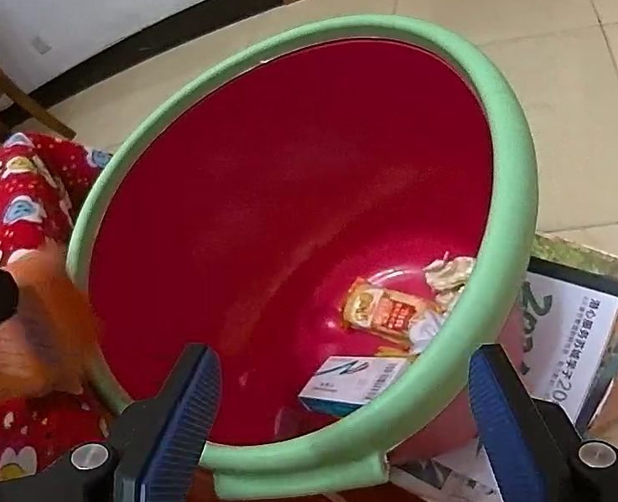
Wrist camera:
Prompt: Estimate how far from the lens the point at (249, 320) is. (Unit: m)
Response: 0.410m.

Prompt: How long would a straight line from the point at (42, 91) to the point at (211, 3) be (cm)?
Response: 107.5cm.

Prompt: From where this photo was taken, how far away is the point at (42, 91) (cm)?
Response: 214.1cm.

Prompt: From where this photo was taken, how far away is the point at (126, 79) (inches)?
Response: 74.3in.

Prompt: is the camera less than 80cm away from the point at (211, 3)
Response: No.

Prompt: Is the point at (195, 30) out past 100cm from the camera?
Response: Yes.

